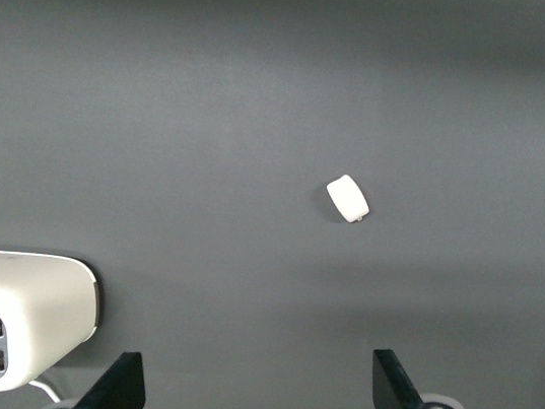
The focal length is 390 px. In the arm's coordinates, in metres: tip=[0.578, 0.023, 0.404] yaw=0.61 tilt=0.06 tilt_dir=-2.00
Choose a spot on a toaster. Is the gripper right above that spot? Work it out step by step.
Toaster: pixel (17, 315)
Where the gripper would land: (292, 237)
Error right in the picture ≈ -0.294 m
Error up in the picture ≈ -0.058 m
Picture right, in the arm's axes = (cos(yaw), sin(yaw)) = (cos(0.61), sin(0.61)) = (0.820, 0.573)
Picture up, in the arm's axes = (-sin(yaw), cos(yaw)) = (-0.573, 0.820)
Move = error right × picture right + error up × picture up = -0.294 × (0.820, 0.573) + (-0.058) × (-0.573, 0.820) = (-0.208, -0.216) m
Target = tip + move = (0.578, 0.023) + (-0.208, -0.216) = (0.370, -0.193) m
Distance to move = √((-0.208)² + (-0.216)²) = 0.300 m
Lined up (within 0.02 m)? 0.300 ≥ 0.02, so no
